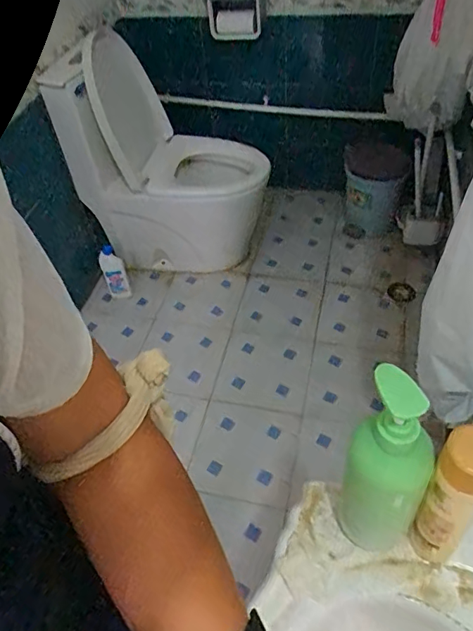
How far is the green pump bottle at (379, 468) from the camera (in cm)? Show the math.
Edge pixels: (413, 379), (358, 546)
Physical span ≈ 16.9 cm
Apparent span = √((413 − 358)² + (546 − 379)²) = 176 px
Focal length ≈ 500 px
Depth = focal length × physical span / apparent span = 500 × 16.9 / 176 = 48.0 cm
